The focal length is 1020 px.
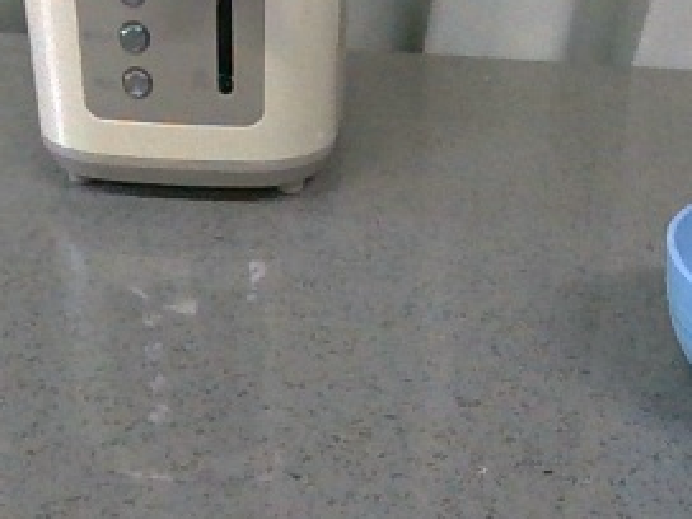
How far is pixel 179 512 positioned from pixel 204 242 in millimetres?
189

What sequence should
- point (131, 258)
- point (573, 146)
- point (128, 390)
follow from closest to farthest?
point (128, 390) → point (131, 258) → point (573, 146)

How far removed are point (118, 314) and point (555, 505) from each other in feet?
0.64

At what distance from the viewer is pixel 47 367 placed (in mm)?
381

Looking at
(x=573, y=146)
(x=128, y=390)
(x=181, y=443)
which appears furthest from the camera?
(x=573, y=146)

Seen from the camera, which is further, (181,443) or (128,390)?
(128,390)

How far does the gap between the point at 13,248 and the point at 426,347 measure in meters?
0.20

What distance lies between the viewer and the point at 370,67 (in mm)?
739

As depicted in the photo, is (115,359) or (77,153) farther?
(77,153)

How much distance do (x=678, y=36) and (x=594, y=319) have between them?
0.42m

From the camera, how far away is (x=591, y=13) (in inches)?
30.69

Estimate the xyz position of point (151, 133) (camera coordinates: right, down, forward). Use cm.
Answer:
(-9.2, -5.8, 49.0)

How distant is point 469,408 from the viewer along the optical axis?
14.50 inches

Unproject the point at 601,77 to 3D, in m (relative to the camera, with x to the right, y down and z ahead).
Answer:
(0.183, -0.128, 0.748)

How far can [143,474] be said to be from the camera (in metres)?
0.33

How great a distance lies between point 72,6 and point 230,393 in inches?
7.94

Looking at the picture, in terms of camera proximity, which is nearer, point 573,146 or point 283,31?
point 283,31

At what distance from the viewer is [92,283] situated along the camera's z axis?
0.44 m

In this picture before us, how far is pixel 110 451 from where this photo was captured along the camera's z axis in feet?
1.10

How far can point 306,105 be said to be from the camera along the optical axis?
1.628 ft

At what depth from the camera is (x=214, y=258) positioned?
46.6cm

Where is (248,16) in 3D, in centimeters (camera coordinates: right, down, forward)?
(-4.3, -10.6, 46.4)

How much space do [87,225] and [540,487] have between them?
0.862 feet
